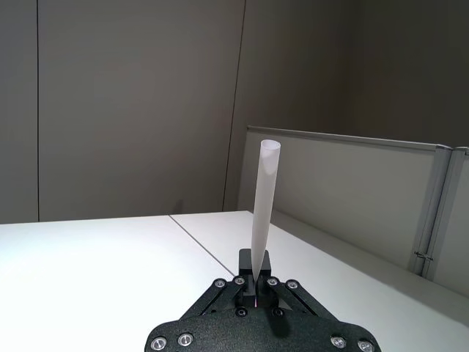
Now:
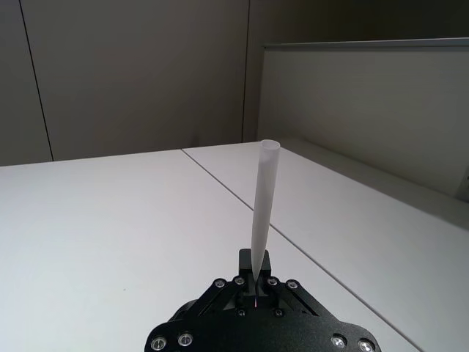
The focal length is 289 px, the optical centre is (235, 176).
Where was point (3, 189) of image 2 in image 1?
[3, 245]
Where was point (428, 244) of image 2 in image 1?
[380, 308]
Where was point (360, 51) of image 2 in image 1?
[325, 143]
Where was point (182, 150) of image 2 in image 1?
[170, 216]
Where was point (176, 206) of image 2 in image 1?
[165, 268]
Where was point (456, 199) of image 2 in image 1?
[406, 271]
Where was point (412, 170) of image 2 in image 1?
[370, 244]
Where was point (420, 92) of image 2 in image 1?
[371, 179]
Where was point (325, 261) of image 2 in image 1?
hidden
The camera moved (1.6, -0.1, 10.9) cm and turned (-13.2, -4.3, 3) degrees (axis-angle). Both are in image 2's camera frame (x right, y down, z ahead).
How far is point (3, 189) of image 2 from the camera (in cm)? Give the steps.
In image 1: (3, 245)
Lens distortion: small
With the camera's turn undone = (3, 245) rotated by (13.2, 4.3, -3) degrees = (45, 186)
Disparity in x = 45 − 3 = 42 px
Pixels from centre = 45 − 235 = -190 px
Depth = (focal length × move right − pixels from centre × move ahead) ÷ disparity = (289 × 1.6 − (-190) × 10.9) ÷ 42 = (462.4 − (-2071)) ÷ 42 = 2533.4 ÷ 42 = 60.3 cm
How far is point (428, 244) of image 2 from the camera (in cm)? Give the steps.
In image 1: (380, 308)
Lens distortion: small
With the camera's turn undone = (380, 308) rotated by (13.2, 4.3, -3) degrees = (401, 230)
Disparity in x = 401 − 428 = -27 px
Pixels from centre = 401 − 235 = 166 px
Depth = (focal length × move right − pixels from centre × move ahead) ÷ disparity = (289 × 1.6 − 166 × 10.9) ÷ (-27) = (462.4 − 1809.4) ÷ (-27) = -1347 ÷ (-27) = 49.9 cm
